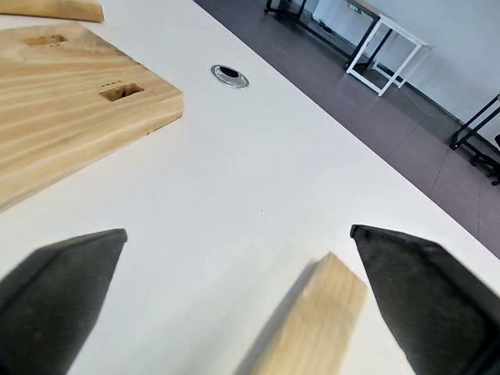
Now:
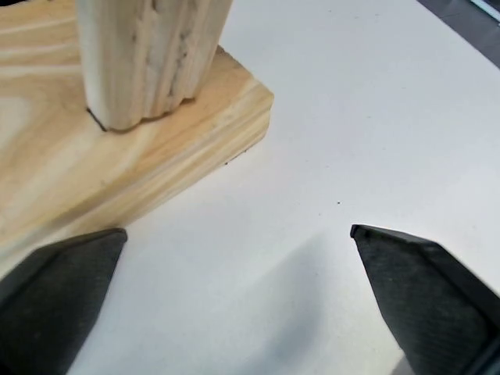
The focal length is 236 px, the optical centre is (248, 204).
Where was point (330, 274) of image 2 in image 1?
[262, 263]
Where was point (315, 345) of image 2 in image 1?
[256, 303]
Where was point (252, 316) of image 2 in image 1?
[218, 290]
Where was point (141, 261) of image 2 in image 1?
[144, 263]
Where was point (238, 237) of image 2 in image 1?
[205, 246]
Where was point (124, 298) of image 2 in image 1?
[137, 286]
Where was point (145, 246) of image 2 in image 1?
[146, 254]
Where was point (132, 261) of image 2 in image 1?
[139, 263]
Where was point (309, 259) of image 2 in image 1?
[250, 256]
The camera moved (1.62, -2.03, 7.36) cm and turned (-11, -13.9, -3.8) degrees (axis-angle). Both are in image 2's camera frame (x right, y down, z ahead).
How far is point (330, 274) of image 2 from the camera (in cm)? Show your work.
Match in image 1: (262, 263)
Lens distortion: small
Corrected for the turn = (262, 263) rotated by (11, 13.9, 3.8) degrees = (318, 221)
Parallax in y = 221 - 274 = -53 px
Pixels from centre = 221 - 204 = 17 px
Depth = (focal length × move down - pixels from centre × move ahead) / parallax = (236 × (-2.03) - 17 × 7.36) / (-53) = (-479.08 - 125.12) / (-53) = -604.2 / (-53) = 11.4 cm
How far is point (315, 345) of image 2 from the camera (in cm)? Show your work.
Match in image 1: (256, 303)
Lens distortion: small
Corrected for the turn = (256, 303) rotated by (11, 13.9, 3.8) degrees = (308, 258)
Parallax in y = 258 - 345 = -87 px
Pixels from centre = 258 - 204 = 54 px
Depth = (focal length × move down - pixels from centre × move ahead) / parallax = (236 × (-2.03) - 54 × 7.36) / (-87) = (-479.08 - 397.44) / (-87) = -876.52 / (-87) = 10.1 cm
